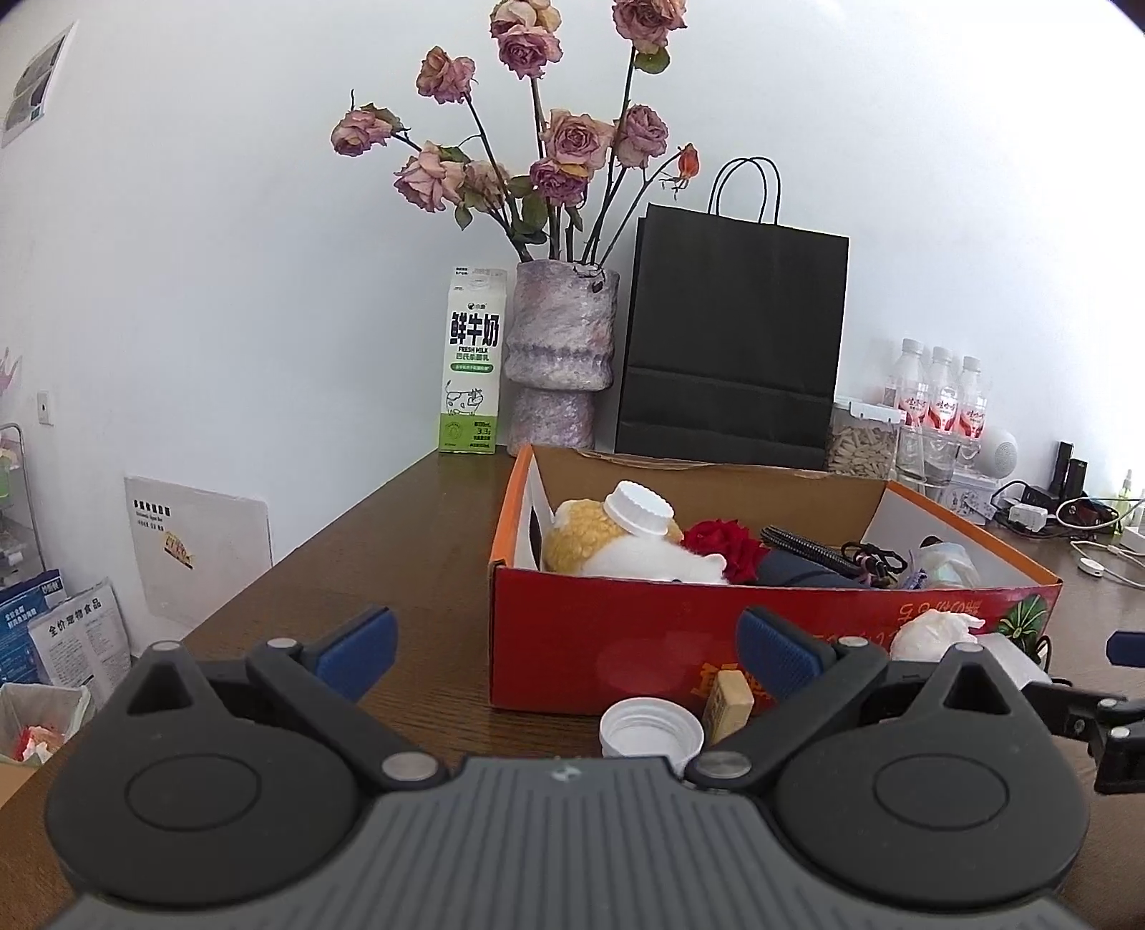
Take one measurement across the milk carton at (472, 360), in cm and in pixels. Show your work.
True size ≈ 6.9 cm
Edge pixels: (444, 359), (500, 362)
Size in pixels = √((500 - 444)² + (362 - 359)²) = 56 px
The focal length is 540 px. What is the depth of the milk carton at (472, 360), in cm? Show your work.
Depth = focal length × true size / size in pixels = 540 × 6.9 / 56 = 66.5 cm
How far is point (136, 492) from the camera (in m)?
0.855
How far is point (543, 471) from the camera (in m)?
0.420
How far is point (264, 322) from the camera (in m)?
0.745
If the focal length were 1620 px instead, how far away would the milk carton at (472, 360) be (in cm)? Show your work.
Depth = focal length × true size / size in pixels = 1620 × 6.9 / 56 = 199.6 cm
